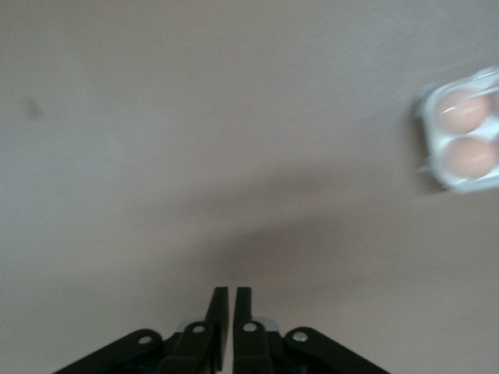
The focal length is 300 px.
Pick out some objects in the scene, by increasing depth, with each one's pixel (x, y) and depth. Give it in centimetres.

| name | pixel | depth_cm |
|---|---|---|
| brown egg | [456, 112] | 26.6 |
| clear plastic egg carton | [460, 118] | 26.7 |
| brown egg | [468, 157] | 27.3 |

